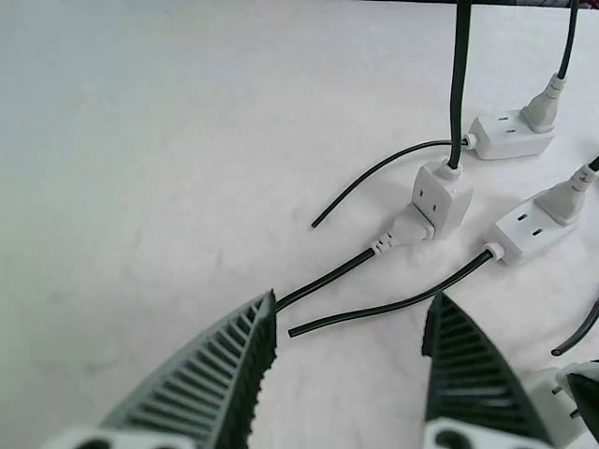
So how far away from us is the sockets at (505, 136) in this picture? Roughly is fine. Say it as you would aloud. Two hundred fifty-four millimetres.
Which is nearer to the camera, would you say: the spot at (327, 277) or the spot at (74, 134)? The spot at (327, 277).
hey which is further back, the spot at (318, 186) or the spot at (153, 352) The spot at (318, 186).
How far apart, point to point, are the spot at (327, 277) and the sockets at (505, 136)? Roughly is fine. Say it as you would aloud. One hundred thirty-nine millimetres.
